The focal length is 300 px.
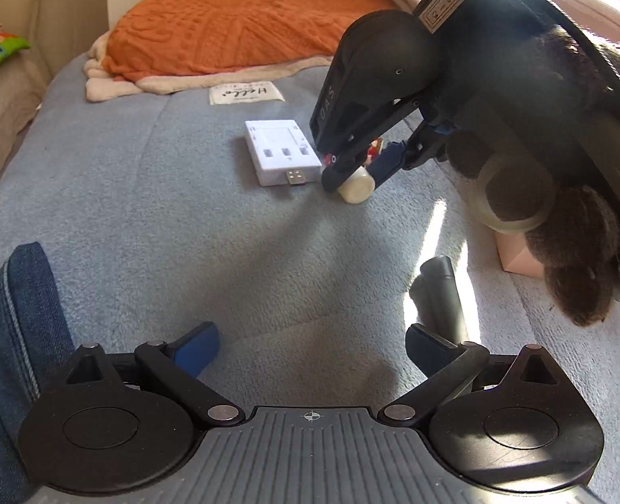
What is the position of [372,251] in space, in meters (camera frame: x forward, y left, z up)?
(0.199, -0.042, 0.001)

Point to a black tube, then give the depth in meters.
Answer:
[446, 297], 0.173 meters

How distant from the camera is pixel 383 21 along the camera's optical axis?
0.084 m

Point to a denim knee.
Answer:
[21, 309]

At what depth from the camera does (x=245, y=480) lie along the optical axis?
39 millimetres

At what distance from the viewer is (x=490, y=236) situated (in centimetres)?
22.2

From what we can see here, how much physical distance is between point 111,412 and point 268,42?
0.460 m

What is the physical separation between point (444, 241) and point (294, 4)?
0.480m

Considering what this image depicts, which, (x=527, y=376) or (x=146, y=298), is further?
(x=146, y=298)

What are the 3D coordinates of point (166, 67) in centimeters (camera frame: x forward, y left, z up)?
(32.2, 20.0, 25.6)

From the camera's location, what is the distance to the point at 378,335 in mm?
163

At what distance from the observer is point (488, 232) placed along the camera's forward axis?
22.4 centimetres

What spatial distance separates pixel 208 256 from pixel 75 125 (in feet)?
0.871

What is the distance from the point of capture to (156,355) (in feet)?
0.280

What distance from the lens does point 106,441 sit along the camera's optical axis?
0.040 meters

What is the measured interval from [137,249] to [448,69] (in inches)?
7.67

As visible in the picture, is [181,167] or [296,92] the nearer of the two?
[181,167]

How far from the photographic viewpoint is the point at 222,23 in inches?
12.93

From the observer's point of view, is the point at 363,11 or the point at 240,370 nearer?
the point at 240,370
